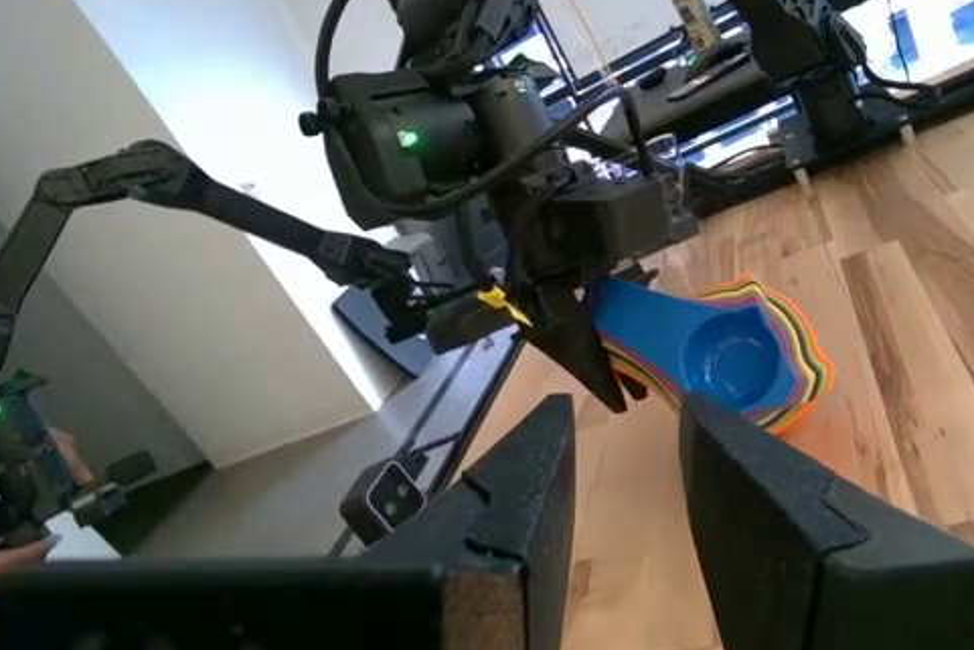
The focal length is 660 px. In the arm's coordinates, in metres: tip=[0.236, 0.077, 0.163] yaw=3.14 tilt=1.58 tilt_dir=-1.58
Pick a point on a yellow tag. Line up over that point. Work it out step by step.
Yellow tag: pixel (493, 296)
Going straight down, the gripper lands: below the image
Error right in the image ≈ -0.071 m
Error up in the image ≈ 0.225 m
Image right, in the arm's axes = (cos(yaw), sin(yaw)) = (cos(3.14), sin(3.14)) = (-1.000, 0.002)
Image up, in the arm's axes = (-sin(yaw), cos(yaw)) = (-0.002, -1.000)
Move = error right * image right + error up * image up = -0.071 * (-1.000, 0.002) + 0.225 * (-0.002, -1.000) = (0.071, -0.225) m
Goal = tip + move = (0.236, 0.077) + (0.071, -0.225) = (0.307, -0.148) m
Length of the move = sqrt(0.071^2 + (-0.225)^2) = 0.236 m
Lined up to begin with (within 0.02 m)? 0.236 >= 0.02, so no
